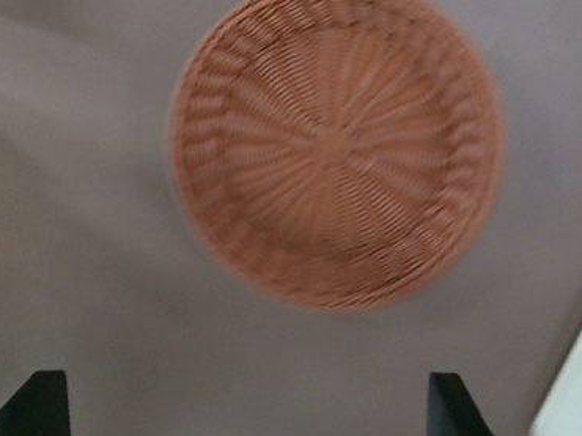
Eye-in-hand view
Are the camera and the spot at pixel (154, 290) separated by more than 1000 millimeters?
no
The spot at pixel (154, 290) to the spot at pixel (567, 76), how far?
approx. 45.2 centimeters
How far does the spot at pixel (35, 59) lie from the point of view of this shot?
approx. 62.1 centimeters
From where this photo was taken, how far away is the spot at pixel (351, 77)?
approx. 55.4 centimeters
